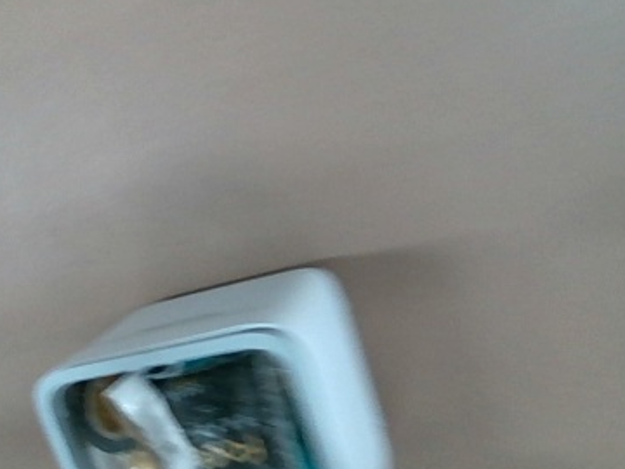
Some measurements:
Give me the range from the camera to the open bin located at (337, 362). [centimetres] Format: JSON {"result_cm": 34.8}
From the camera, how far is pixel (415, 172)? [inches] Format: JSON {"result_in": 15.1}
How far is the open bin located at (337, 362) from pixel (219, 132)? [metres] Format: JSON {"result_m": 0.153}
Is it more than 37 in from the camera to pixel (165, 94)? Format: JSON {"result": false}
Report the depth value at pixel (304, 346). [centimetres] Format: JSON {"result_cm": 29.5}
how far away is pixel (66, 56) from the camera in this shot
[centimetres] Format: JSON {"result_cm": 40.6}
